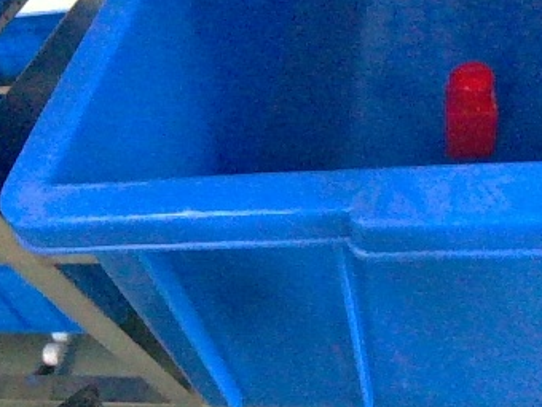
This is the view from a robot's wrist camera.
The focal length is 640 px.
the surface at (177, 350)–the surface at (501, 61) distance (centimetres): 36
additional distance the surface at (501, 61) beyond the surface at (78, 106) (centimetres): 25
the surface at (47, 169) observed depth (centimetres): 22
d(the surface at (295, 276), the surface at (78, 106)) (centimetres): 10
the surface at (400, 313) depth from viewpoint (centimetres): 23
